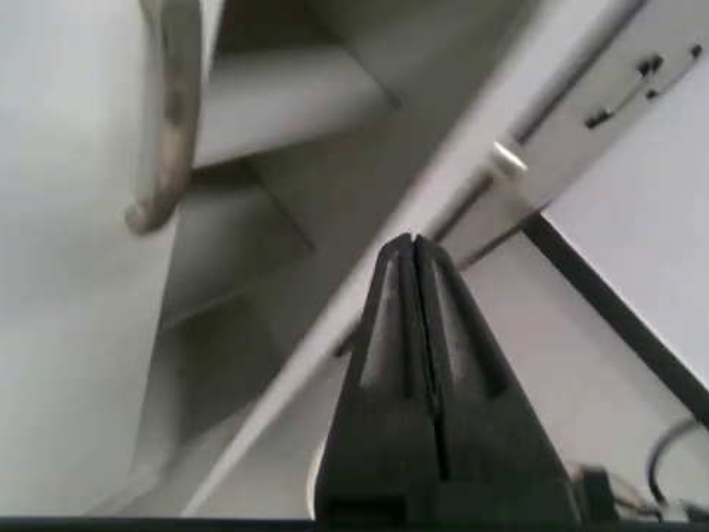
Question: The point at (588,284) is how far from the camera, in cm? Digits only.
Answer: 116.3

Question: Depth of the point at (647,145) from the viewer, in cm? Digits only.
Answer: 102.1

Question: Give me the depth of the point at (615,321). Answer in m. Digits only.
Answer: 1.146

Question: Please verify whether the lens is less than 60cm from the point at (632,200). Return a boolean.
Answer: False

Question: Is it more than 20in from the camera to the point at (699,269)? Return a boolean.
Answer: True

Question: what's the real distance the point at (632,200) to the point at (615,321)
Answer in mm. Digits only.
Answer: 294

